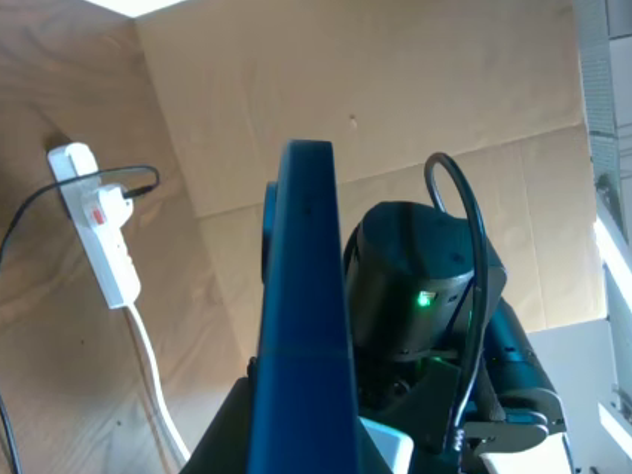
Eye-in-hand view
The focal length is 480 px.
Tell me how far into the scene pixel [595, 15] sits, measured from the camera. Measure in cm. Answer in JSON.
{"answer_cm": 286.4}

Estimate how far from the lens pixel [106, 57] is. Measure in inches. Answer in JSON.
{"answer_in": 29.1}

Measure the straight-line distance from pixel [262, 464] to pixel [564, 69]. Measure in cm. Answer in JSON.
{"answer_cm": 96.8}

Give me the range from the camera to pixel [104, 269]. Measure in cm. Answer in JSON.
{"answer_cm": 56.8}

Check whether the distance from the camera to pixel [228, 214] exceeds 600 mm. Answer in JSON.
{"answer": true}

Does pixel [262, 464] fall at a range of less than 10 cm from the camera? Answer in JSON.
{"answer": true}

